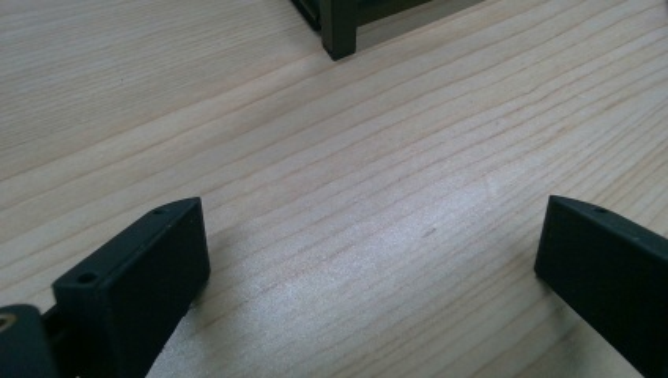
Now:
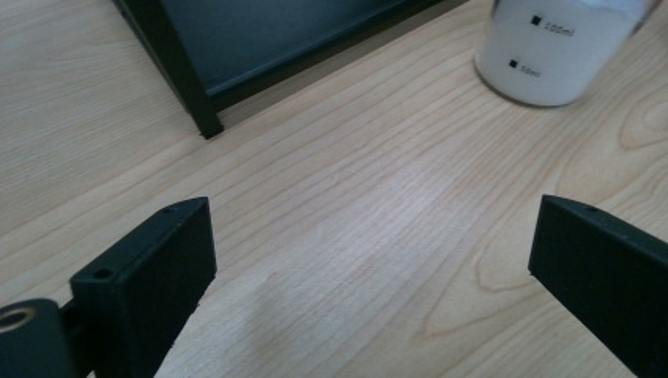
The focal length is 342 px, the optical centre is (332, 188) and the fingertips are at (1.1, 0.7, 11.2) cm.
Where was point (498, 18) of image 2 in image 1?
out of view
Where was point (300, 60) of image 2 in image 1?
out of view
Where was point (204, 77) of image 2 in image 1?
out of view
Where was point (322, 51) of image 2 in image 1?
out of view
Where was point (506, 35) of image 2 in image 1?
out of view
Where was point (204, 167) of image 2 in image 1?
[333, 92]
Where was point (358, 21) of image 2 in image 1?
out of view
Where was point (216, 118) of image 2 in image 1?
[354, 36]
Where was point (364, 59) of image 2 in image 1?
out of view
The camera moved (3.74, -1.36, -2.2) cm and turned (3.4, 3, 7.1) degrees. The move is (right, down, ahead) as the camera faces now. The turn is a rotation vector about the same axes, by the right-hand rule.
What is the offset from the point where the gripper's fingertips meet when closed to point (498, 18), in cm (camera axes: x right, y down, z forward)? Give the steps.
Match in image 1: out of view, so can't triangulate
Depth by eye ≈ 12.1 cm
Right of the camera = (x − centre x) × depth ÷ focal length = (498 − 332) × 12.1 ÷ 342 = 5.9 cm
Down from the camera = (y − centre y) × depth ÷ focal length = (18 − 188) × 12.1 ÷ 342 = -6.0 cm
Offset = (right, down, depth) − fingertips = (5.9, -6.0, 12.1) − (1.1, 0.7, 11.2) = (4.8, -6.7, 0.9) cm
Between the fingers? no
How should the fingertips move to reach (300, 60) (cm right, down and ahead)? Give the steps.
Match in image 1: out of view, so can't triangulate
Depth by eye ≈ 13.5 cm
Right of the camera = (x − centre x) × depth ÷ focal length = (300 − 332) × 13.5 ÷ 342 = -1.3 cm
Down from the camera = (y − centre y) × depth ÷ focal length = (60 − 188) × 13.5 ÷ 342 = -5.1 cm
Offset = (right, down, depth) − fingertips = (-1.3, -5.1, 13.5) − (1.1, 0.7, 11.2) = (-2.4, -5.8, 2.3) cm
Between the fingers? no
